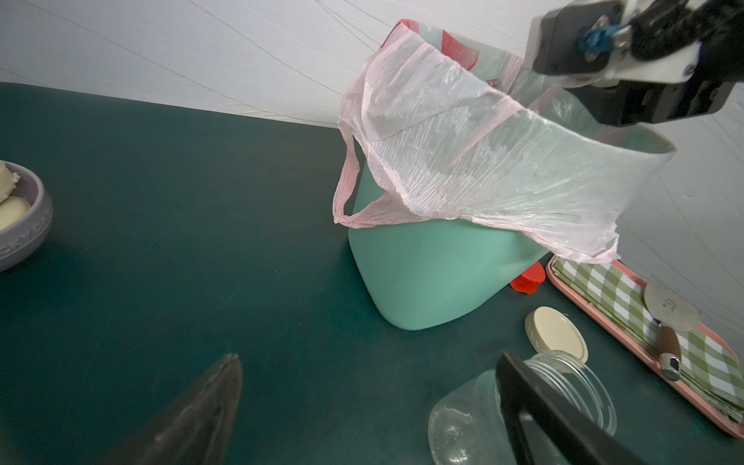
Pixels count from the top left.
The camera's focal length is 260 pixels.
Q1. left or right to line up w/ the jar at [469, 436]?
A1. right

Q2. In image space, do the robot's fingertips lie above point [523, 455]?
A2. yes

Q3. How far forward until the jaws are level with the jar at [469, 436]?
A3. 8.3 cm

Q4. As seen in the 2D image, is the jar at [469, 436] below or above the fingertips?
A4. below

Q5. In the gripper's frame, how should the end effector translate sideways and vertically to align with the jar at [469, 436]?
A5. right 10.3 cm, down 21.2 cm

